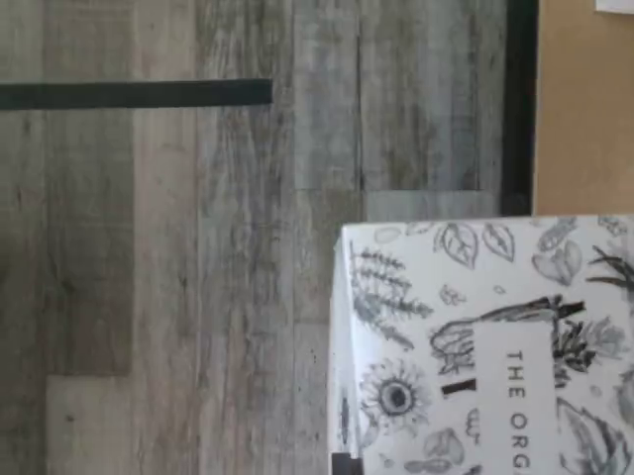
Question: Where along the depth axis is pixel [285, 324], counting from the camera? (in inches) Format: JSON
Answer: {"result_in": 17.3}

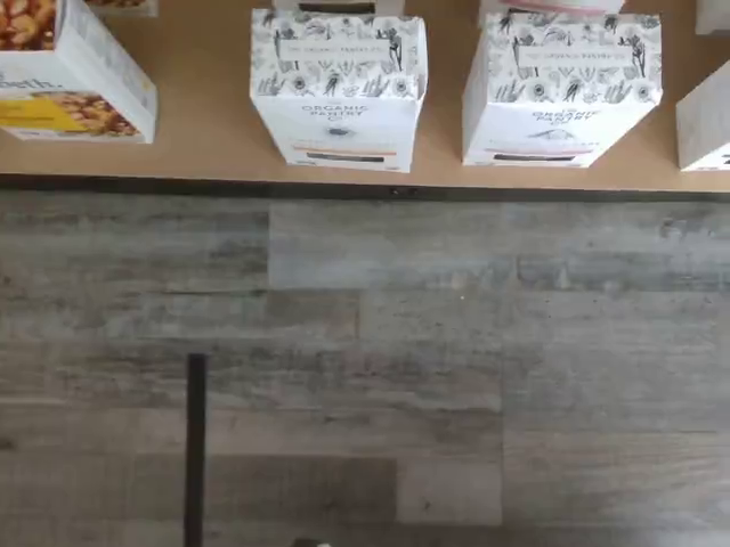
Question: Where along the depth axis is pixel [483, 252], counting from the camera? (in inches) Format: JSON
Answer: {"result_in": 28.4}

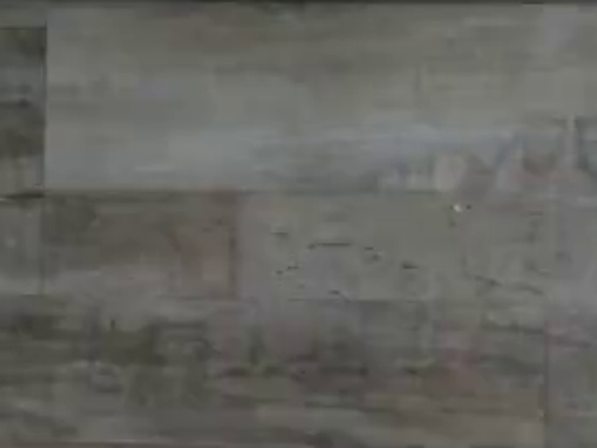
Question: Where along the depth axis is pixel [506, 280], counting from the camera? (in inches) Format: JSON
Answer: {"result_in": 25.0}

